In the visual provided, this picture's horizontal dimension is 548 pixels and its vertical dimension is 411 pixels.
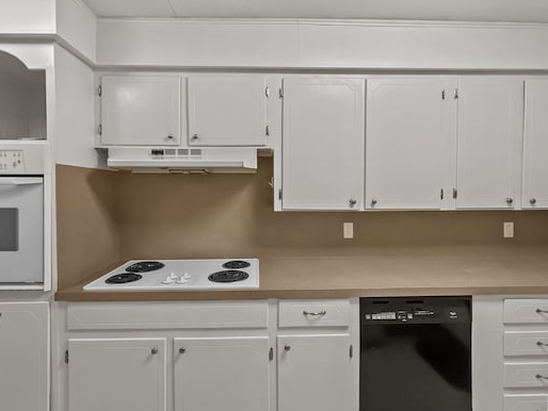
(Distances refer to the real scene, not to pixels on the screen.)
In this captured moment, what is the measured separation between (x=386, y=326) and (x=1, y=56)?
2.54m

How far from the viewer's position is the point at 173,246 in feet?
8.13

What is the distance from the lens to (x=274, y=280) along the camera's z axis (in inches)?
77.3

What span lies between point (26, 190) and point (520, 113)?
2836 millimetres

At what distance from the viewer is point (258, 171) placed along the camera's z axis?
2.47 metres

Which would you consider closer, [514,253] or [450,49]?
[450,49]

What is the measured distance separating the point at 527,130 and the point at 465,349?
1.39 metres

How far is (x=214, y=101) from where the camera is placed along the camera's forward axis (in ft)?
6.92

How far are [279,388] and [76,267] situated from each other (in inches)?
49.3

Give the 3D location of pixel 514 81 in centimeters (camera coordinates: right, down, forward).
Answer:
(149, -78, 218)

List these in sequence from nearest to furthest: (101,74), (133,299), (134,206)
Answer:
(133,299)
(101,74)
(134,206)

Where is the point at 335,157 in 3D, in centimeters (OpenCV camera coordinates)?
(38, -30, 217)

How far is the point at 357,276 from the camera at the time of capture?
2.05 m

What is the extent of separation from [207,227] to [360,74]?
1.44 m

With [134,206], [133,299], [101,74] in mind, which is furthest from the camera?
[134,206]

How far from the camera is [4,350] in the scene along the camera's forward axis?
5.57 feet

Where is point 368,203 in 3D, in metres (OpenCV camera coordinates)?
(0.59, -0.01, 2.20)

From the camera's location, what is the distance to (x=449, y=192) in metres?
2.21

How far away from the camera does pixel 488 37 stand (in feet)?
7.01

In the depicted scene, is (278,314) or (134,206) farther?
(134,206)

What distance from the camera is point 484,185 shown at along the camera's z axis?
87.2 inches

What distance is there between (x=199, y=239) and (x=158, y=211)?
0.35m

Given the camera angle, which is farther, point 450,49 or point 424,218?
point 424,218
